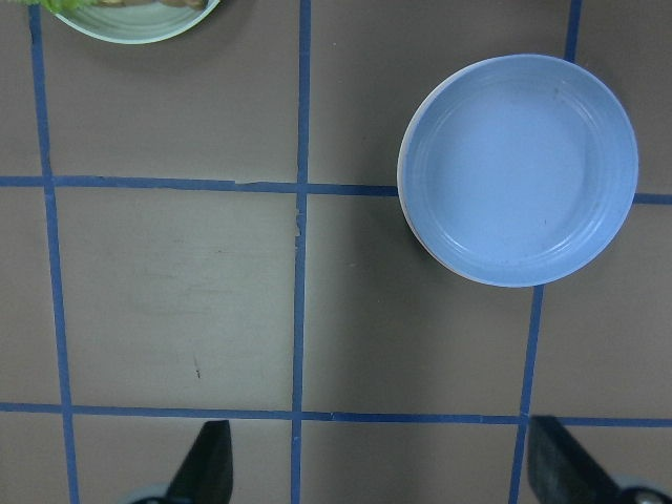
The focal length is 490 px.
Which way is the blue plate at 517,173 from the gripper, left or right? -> Should be right.
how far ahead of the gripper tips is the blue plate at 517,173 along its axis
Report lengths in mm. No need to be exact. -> Still 315 mm.
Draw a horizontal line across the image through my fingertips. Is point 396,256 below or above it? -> Point 396,256 appears above the fingertips in the image.
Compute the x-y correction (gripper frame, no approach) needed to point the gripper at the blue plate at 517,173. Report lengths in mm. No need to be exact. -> Move 154 mm right and 99 mm up.
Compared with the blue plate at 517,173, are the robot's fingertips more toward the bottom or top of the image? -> The robot's fingertips are closer to the bottom edge than the blue plate at 517,173.
